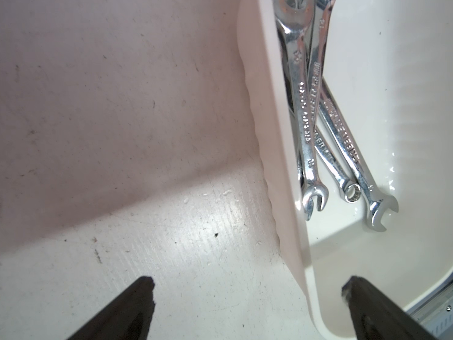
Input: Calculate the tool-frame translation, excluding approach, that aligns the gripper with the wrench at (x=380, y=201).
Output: right: 12.9 cm, down: 2.5 cm
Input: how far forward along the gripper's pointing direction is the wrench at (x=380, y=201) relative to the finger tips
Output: 10.5 cm
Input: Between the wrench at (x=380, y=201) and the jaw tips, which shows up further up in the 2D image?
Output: the wrench at (x=380, y=201)
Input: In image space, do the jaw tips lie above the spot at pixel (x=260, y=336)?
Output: yes
